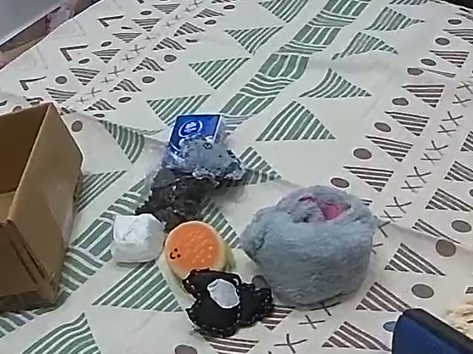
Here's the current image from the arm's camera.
After a vertical flip (top swapped with bottom), which half of the image would the grey fluffy plush at pixel (x=312, y=260) be in, right or left?
=> right
In a NumPy image array indexed as img[row, col] with row 0 at the top, is the row index of the orange round plush at pixel (x=194, y=244) smaller than that of the blue tag at pixel (x=194, y=126)?
=> no
After a horizontal flip of the picture, which one should I tell a viewer is the rightmost, the grey fluffy plush at pixel (x=312, y=260) or the orange round plush at pixel (x=194, y=244)?
=> the orange round plush
